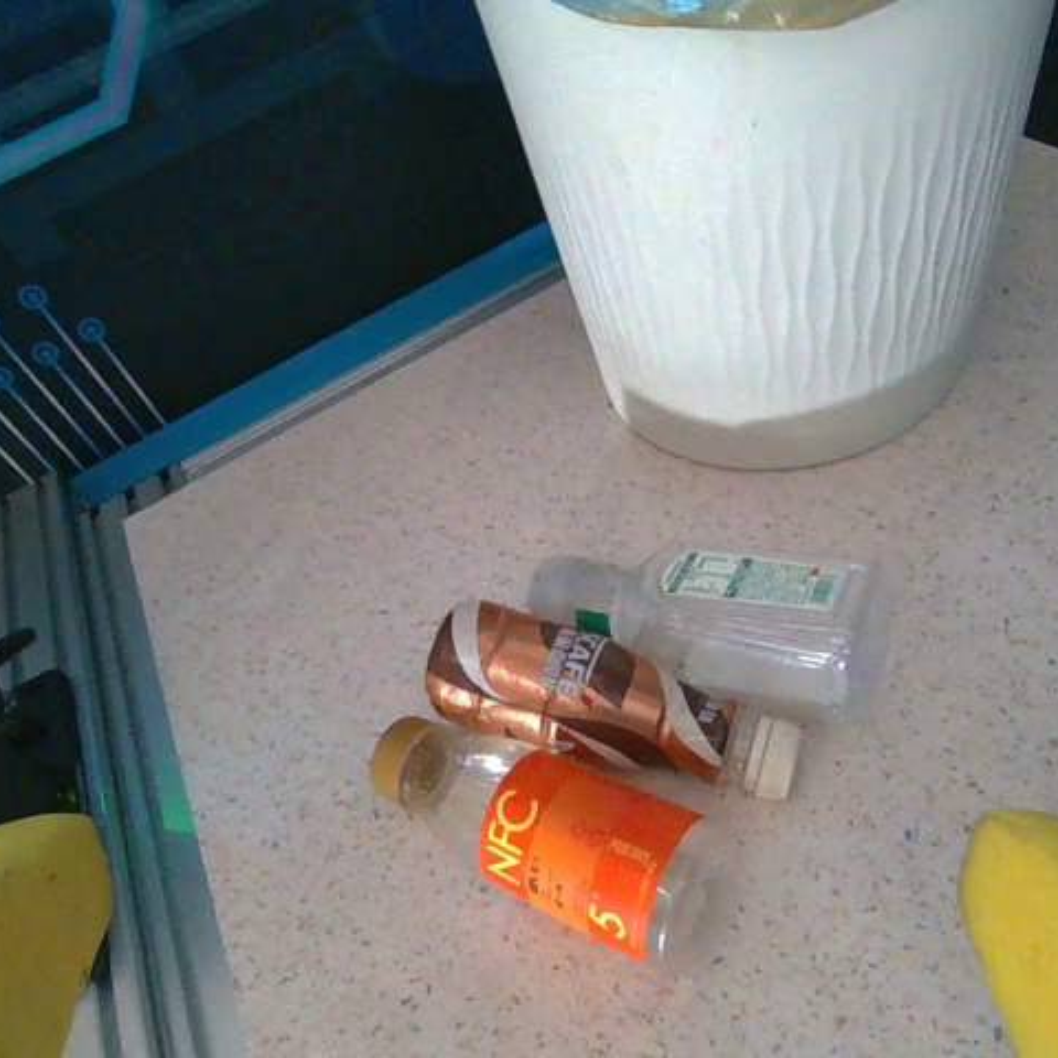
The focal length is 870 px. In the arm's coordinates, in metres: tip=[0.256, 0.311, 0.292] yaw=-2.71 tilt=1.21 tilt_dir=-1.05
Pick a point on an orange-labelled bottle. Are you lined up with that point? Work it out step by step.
Orange-labelled bottle: pixel (587, 856)
Where the gripper would land if it went straight down: below the picture
Error right in the picture ≈ -0.032 m
Error up in the picture ≈ 0.088 m
Picture right, in the arm's axes = (cos(yaw), sin(yaw)) = (cos(-2.71), sin(-2.71)) = (-0.908, -0.418)
Picture up, in the arm's axes = (-sin(yaw), cos(yaw)) = (0.418, -0.908)
Move = error right × picture right + error up × picture up = -0.032 × (-0.908, -0.418) + 0.088 × (0.418, -0.908) = (0.066, -0.067) m
Target = tip + move = (0.256, 0.311) + (0.066, -0.067) = (0.322, 0.244) m
Length of the move = √(0.066² + (-0.067)²) = 0.094 m
Lined up (within 0.02 m)? 0.094 ≥ 0.02, so no
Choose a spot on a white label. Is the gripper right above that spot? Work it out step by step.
White label: pixel (759, 580)
Where the gripper would land if it went straight down: below the picture
Error right in the picture ≈ 0.050 m
Error up in the picture ≈ 0.196 m
Picture right, in the arm's axes = (cos(yaw), sin(yaw)) = (cos(-2.71), sin(-2.71)) = (-0.908, -0.418)
Picture up, in the arm's axes = (-sin(yaw), cos(yaw)) = (0.418, -0.908)
Move = error right × picture right + error up × picture up = 0.050 × (-0.908, -0.418) + 0.196 × (0.418, -0.908) = (0.037, -0.199) m
Target = tip + move = (0.256, 0.311) + (0.037, -0.199) = (0.293, 0.112) m
Length of the move = √(0.037² + (-0.199)²) = 0.202 m
Lined up (within 0.02 m)? 0.202 ≥ 0.02, so no
